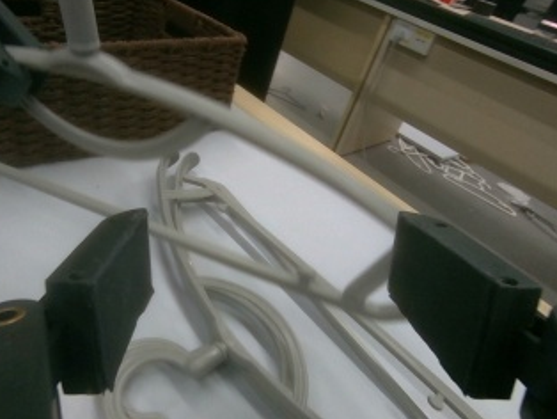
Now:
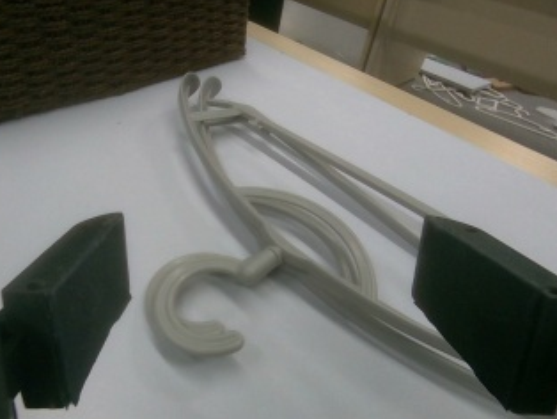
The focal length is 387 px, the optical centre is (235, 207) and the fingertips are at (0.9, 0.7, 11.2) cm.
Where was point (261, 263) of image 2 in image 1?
[208, 358]
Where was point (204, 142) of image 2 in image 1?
[174, 220]
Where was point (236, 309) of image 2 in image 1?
[180, 401]
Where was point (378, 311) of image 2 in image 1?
[305, 418]
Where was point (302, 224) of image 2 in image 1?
[252, 318]
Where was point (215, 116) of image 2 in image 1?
[188, 196]
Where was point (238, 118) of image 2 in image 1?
[209, 198]
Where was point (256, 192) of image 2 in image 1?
[214, 283]
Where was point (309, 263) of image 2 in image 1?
[249, 363]
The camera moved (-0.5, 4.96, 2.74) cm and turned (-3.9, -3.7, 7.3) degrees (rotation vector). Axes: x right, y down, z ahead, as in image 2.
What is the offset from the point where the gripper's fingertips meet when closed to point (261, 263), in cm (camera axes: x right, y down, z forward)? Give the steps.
Same point in image 1: (208, 358)
Lens distortion: small
Without the rotation = (208, 358) rotated by (3.9, 3.7, -7.3) degrees = (251, 329)
Shift in y = 329 − 263 = 66 px
Pixels from centre = 329 − 207 = 122 px
Depth = (focal length × move down − pixels from centre × move ahead) / shift = (387 × 4.96 − 122 × 2.74) / 66 = (1919.52 − 334.28) / 66 = 1585.24 / 66 = 24.0 cm
Right of the camera = (x − centre x) × depth / focal length = (261 − 235) × 24.0 / 387 = 1.6 cm
Down from the camera = (y − centre y) × depth / focal length = (263 − 207) × 24.0 / 387 = 3.5 cm
Offset = (right, down, depth) − fingertips = (1.6, 3.5, 24.0) − (0.9, 0.7, 11.2) = (0.7, 2.8, 12.8) cm
Between the fingers? no
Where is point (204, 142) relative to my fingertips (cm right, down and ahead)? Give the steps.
Same point in image 1: (174, 220)
Lens distortion: small
Without the rotation = (174, 220) rotated by (3.9, 3.7, -7.3) degrees = (200, 200)
Shift in y = 200 − 142 = 58 px
Pixels from centre = 200 − 207 = -7 px
Depth = (focal length × move down − pixels from centre × move ahead) / shift = (387 × 4.96 − (-7) × 2.74) / 58 = (1919.52 − (-19.18)) / 58 = 1938.7 / 58 = 33.4 cm
Right of the camera = (x − centre x) × depth / focal length = (204 − 235) × 33.4 / 387 = -2.7 cm
Down from the camera = (y − centre y) × depth / focal length = (142 − 207) × 33.4 / 387 = -5.6 cm
Offset = (right, down, depth) − fingertips = (-2.7, -5.6, 33.4) − (0.9, 0.7, 11.2) = (-3.6, -6.3, 22.2) cm
Between the fingers? no
